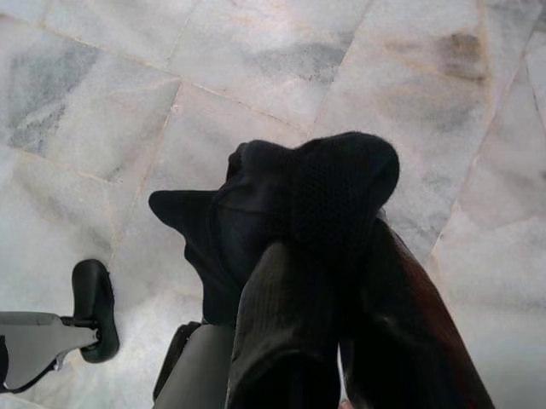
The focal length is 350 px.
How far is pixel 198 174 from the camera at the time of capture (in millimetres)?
662

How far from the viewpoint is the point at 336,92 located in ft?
2.19

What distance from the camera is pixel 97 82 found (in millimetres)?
664

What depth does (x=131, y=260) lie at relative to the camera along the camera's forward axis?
658 millimetres

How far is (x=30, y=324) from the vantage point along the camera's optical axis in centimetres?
45.2

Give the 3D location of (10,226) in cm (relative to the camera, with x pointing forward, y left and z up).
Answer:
(66.1, 50.5, -4.9)

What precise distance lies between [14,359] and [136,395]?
301 millimetres

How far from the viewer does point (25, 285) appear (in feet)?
2.16

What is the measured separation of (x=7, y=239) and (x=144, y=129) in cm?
34.0

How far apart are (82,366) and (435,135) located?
820 mm

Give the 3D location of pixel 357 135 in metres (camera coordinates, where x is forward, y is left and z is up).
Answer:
(0.071, -0.018, 0.013)

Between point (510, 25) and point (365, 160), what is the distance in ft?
2.74

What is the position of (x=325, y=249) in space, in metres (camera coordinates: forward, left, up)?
(0.064, -0.010, -0.009)

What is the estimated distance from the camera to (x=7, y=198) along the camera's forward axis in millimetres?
661

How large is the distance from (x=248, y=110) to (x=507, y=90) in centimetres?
51.6

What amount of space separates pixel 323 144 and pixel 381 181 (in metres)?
0.01

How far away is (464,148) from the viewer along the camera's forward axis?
26.53 inches

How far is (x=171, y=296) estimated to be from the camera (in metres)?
0.66
